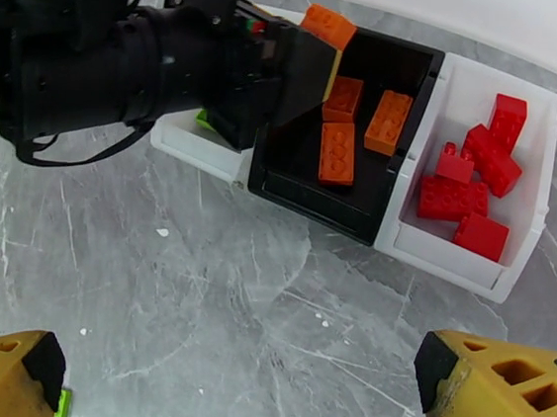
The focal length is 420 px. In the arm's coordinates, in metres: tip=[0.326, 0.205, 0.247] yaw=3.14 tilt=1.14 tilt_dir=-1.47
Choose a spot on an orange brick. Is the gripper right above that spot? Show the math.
Orange brick: pixel (336, 156)
Spot straight below the gripper: (307, 401)
Offset right in the image ≈ 0.045 m
Offset up in the image ≈ 0.211 m
Image right, in the arm's axes = (cos(yaw), sin(yaw)) = (cos(3.14), sin(3.14)) = (-1.000, 0.002)
Image up, in the arm's axes = (-sin(yaw), cos(yaw)) = (-0.002, -1.000)
Move = offset right · image right + offset up · image up = 0.045 · (-1.000, 0.002) + 0.211 · (-0.002, -1.000) = (-0.045, -0.211) m
Target = tip + move = (0.326, 0.205) + (-0.045, -0.211) = (0.281, -0.006) m
Distance to move = √((-0.045)² + (-0.211)²) = 0.216 m
Lined up (within 0.02 m)? 0.216 ≥ 0.02, so no
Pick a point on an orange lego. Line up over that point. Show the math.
Orange lego: pixel (339, 108)
Spot straight below the gripper: (307, 401)
Offset right in the image ≈ 0.057 m
Offset up in the image ≈ 0.262 m
Image right, in the arm's axes = (cos(yaw), sin(yaw)) = (cos(3.14), sin(3.14)) = (-1.000, 0.002)
Image up, in the arm's axes = (-sin(yaw), cos(yaw)) = (-0.002, -1.000)
Move = offset right · image right + offset up · image up = 0.057 · (-1.000, 0.002) + 0.262 · (-0.002, -1.000) = (-0.058, -0.262) m
Target = tip + move = (0.326, 0.205) + (-0.058, -0.262) = (0.268, -0.057) m
Distance to move = √((-0.058)² + (-0.262)²) = 0.268 m
Lined up already (within 0.02 m)? 0.268 ≥ 0.02, so no
